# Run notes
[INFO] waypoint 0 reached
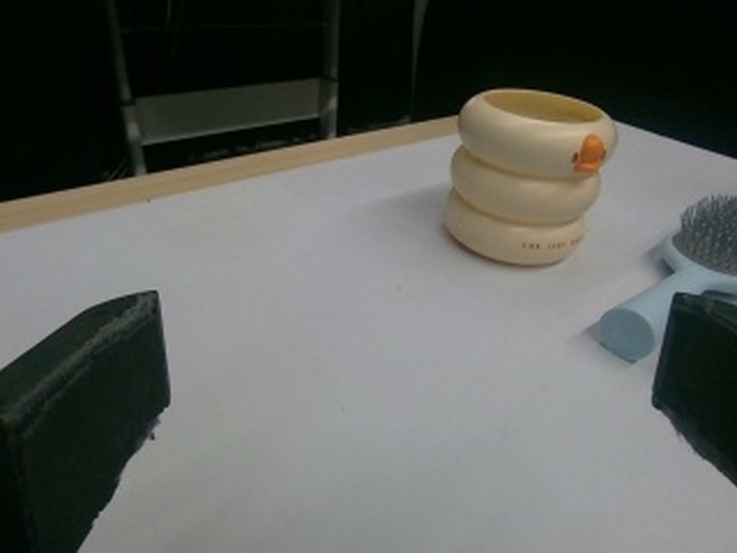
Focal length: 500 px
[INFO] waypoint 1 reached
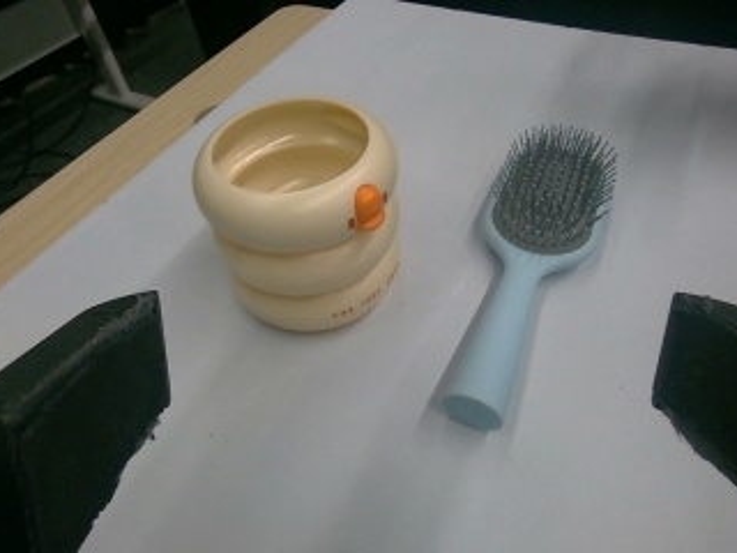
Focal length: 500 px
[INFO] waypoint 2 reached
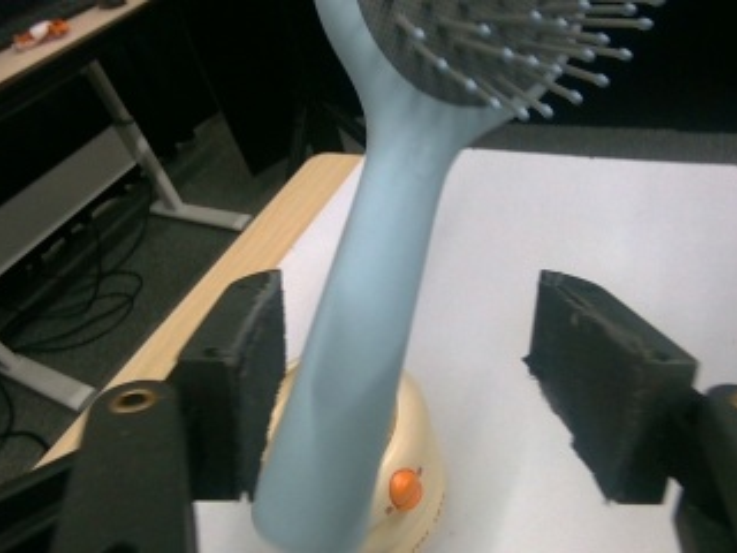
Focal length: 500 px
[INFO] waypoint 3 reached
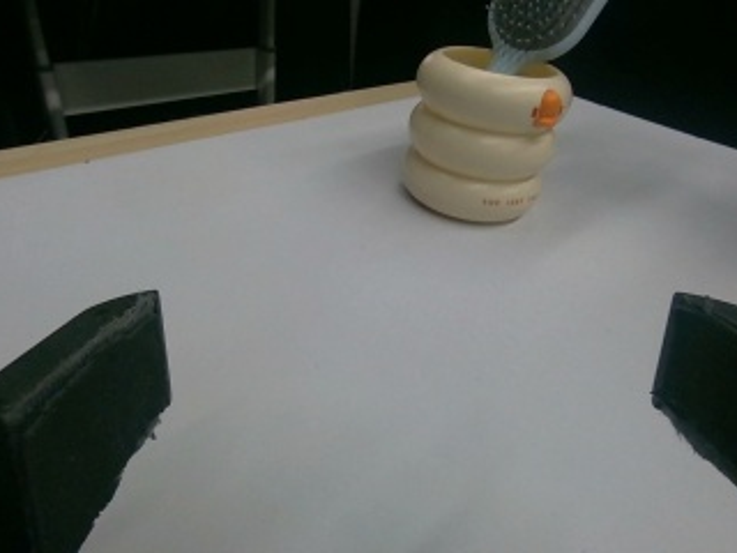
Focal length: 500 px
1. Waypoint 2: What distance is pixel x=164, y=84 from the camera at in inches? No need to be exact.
80 inches
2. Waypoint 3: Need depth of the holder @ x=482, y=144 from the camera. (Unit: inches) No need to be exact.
12 inches
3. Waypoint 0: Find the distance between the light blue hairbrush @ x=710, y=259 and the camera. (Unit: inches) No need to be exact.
13 inches
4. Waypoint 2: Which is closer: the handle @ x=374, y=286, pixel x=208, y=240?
the handle @ x=374, y=286
